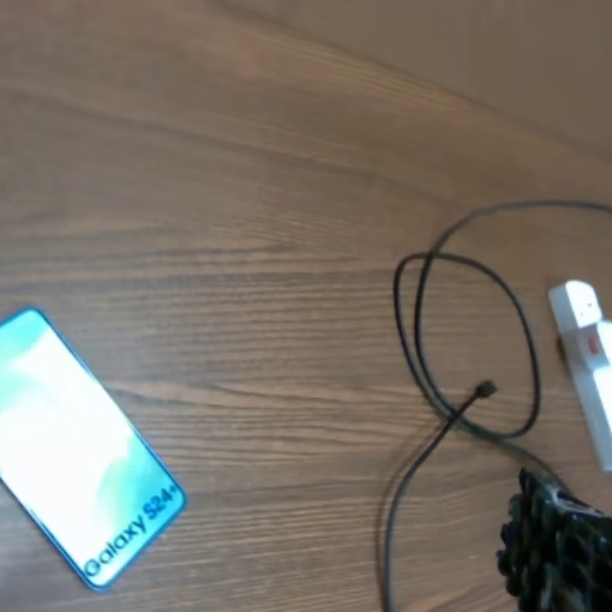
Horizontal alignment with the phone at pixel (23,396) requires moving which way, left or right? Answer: Left
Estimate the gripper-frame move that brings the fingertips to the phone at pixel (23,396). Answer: 0.134 m to the left, then 0.117 m down, then 0.199 m forward
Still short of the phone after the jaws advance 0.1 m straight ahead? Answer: Yes
